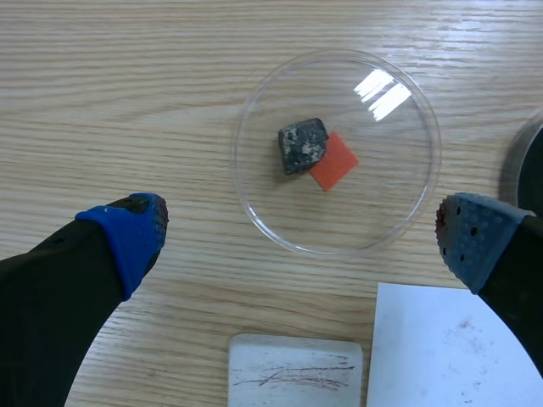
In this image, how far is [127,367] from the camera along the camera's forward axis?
0.18 m

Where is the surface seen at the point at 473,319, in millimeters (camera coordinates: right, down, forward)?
(94, 52, 156)

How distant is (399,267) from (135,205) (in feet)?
0.39

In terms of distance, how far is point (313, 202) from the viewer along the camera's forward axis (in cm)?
15.9

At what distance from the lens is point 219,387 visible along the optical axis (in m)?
0.17

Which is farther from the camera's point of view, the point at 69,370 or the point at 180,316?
the point at 180,316

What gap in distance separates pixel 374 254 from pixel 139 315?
0.12 m

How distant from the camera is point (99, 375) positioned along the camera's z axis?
178mm

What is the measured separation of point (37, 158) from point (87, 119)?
0.04 m

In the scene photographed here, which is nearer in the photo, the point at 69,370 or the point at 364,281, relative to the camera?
the point at 69,370

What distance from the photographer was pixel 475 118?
14.8cm

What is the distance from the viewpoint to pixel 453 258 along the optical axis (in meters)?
0.10

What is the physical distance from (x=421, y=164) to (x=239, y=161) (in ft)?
0.28

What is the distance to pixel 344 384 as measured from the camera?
15.2 cm

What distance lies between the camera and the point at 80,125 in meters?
0.17

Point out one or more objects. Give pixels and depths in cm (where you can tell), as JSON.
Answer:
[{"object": "clear petri dish", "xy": [254, 211]}, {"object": "small dark speckled rock", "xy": [302, 144], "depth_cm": 13.5}, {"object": "orange tape square", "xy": [333, 161], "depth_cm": 15.6}]

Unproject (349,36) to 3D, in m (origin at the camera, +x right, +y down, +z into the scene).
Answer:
(0.034, -0.079, 0.151)

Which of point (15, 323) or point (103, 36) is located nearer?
point (15, 323)
